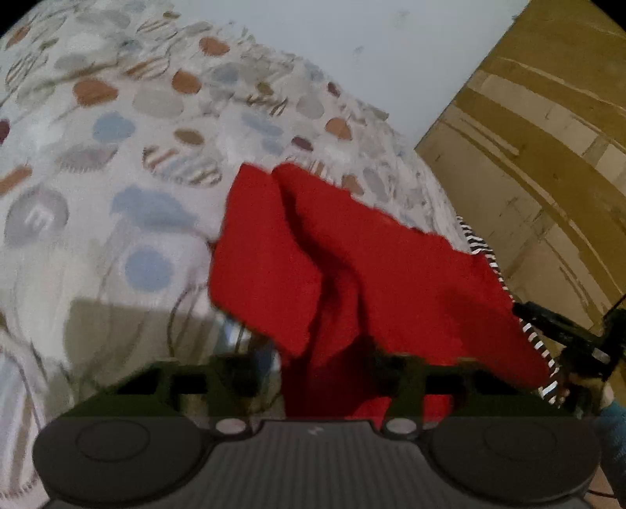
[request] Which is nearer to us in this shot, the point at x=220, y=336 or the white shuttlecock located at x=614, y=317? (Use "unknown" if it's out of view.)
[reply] unknown
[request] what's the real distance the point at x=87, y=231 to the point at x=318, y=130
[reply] Around 43.4 centimetres
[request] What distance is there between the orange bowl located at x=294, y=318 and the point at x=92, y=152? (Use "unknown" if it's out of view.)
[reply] unknown
